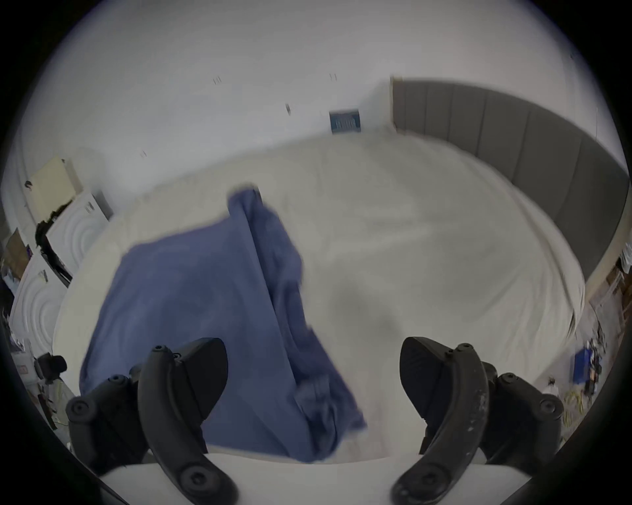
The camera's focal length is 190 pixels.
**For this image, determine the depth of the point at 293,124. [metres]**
0.882 metres

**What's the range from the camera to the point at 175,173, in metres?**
0.904 metres

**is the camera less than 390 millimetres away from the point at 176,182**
no

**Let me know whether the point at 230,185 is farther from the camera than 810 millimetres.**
no

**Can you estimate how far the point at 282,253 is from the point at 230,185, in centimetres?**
42.9 centimetres

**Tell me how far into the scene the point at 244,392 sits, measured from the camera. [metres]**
0.185 metres

